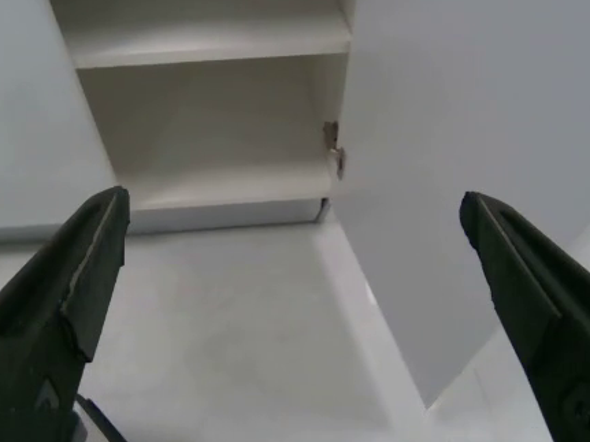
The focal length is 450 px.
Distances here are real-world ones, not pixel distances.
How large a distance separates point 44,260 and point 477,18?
38.5 cm

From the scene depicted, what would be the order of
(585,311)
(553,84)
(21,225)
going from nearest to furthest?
(585,311)
(553,84)
(21,225)

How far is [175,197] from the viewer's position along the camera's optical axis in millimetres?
790

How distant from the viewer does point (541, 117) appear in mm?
335

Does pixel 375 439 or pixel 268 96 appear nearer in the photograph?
pixel 375 439

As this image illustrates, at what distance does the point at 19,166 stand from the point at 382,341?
667 millimetres

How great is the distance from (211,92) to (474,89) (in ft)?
2.179

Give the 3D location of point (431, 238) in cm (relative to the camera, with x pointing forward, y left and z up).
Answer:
(51.1, -15.0, -1.9)

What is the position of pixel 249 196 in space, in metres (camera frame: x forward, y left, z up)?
(0.800, 0.083, 0.045)

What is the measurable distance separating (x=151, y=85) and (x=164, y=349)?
1.836 ft

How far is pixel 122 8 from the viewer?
647 mm

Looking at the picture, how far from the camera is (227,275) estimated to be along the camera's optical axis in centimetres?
83.5

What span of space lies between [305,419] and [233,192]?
39.3 cm

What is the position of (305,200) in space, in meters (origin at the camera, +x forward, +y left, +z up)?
(0.870, -0.018, 0.040)

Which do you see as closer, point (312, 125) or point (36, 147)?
point (36, 147)

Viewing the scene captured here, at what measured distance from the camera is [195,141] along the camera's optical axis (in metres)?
0.863

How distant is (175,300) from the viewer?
803 millimetres

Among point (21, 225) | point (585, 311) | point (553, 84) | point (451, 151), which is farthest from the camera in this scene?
point (21, 225)

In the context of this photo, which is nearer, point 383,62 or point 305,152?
point 383,62

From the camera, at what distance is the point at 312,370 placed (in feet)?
2.437

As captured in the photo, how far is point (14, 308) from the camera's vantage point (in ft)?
0.264

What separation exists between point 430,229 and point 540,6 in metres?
0.252

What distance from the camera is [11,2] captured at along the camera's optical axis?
49.9 cm
